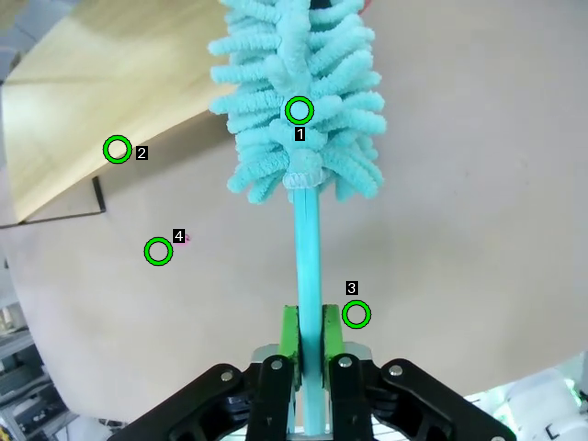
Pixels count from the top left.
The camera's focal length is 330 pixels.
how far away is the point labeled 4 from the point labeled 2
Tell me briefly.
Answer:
Approximately 22.0 centimetres.
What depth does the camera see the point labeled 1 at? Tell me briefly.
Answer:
Depth: 10.2 centimetres.
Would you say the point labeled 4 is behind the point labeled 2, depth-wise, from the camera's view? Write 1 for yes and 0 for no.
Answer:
1
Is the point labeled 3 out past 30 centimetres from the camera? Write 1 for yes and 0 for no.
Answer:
1
